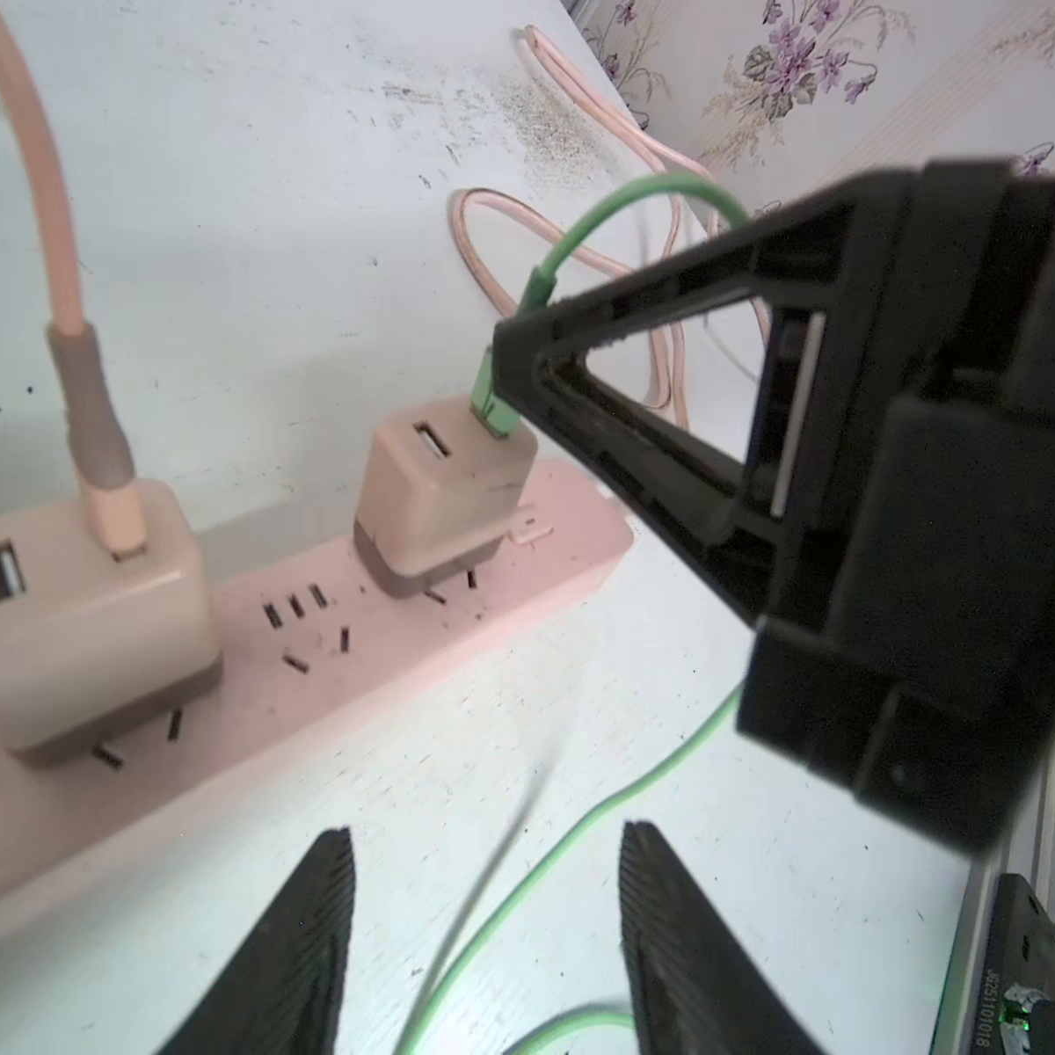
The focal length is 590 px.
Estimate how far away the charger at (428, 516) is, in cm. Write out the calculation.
True size ≈ 5.8 cm
Edges: (401, 596), (469, 401)
Size in pixels = sqrt((469 - 401)^2 + (596 - 401)^2) = 207 px
Distance from the camera = focal length * true size / size in pixels = 590 * 5.8 / 207 = 16.5 cm
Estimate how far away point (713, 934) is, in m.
0.070
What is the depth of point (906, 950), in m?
0.304
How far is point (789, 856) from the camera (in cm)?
28.3
